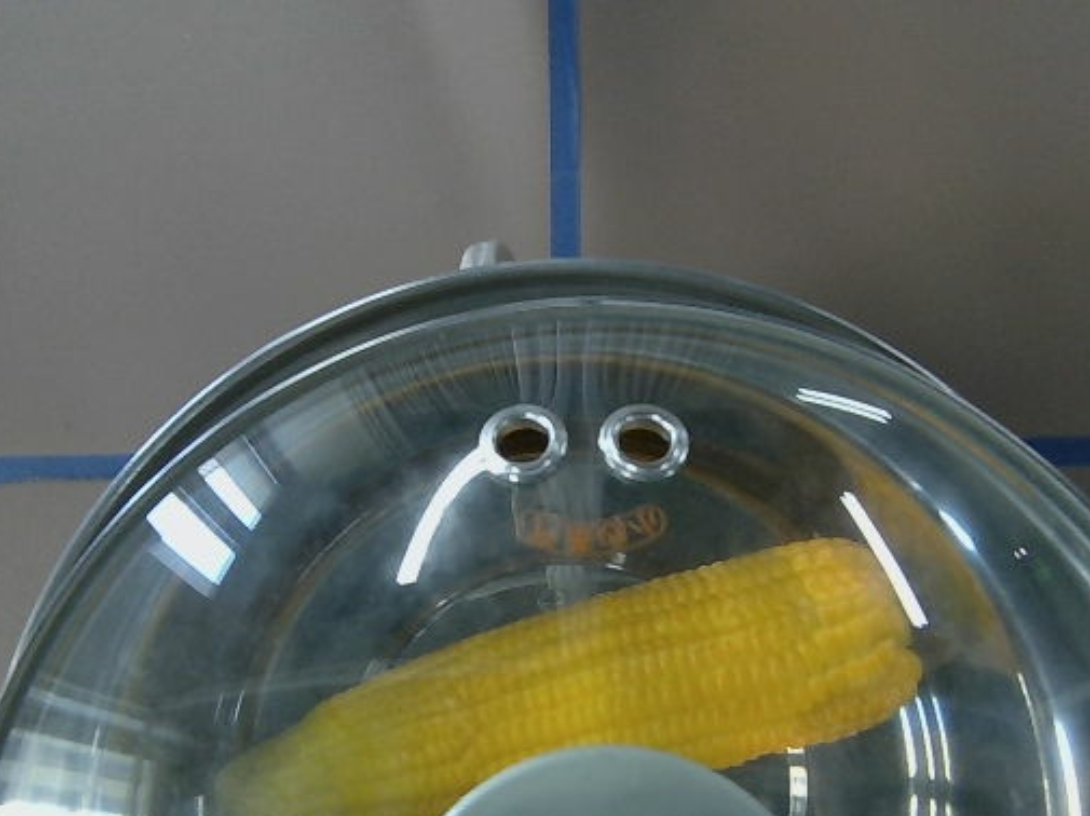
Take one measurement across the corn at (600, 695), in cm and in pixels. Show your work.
Physical span ~ 16.4 cm
Edges: (219, 793), (905, 618)
Span in the image = sqrt((905 - 219)**2 + (793 - 618)**2) = 708 px
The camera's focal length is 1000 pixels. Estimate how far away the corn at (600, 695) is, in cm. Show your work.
Depth = focal length * physical span / span in the image = 1000 * 16.4 / 708 = 23.2 cm
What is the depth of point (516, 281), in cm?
20.6
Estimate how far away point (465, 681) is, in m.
0.238
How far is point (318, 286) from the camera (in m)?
0.350
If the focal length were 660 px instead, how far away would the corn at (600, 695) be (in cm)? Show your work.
Depth = focal length * physical span / span in the image = 660 * 16.4 / 708 = 15.3 cm
